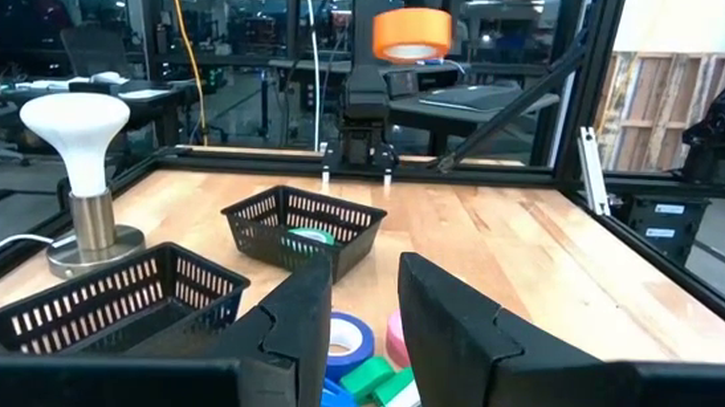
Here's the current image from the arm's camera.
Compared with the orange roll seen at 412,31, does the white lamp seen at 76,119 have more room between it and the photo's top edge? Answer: yes
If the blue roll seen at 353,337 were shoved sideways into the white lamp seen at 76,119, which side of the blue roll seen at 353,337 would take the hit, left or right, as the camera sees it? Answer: left
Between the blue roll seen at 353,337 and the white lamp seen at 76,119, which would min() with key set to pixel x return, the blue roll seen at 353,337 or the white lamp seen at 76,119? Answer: the white lamp
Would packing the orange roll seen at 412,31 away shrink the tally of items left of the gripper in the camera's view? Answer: no
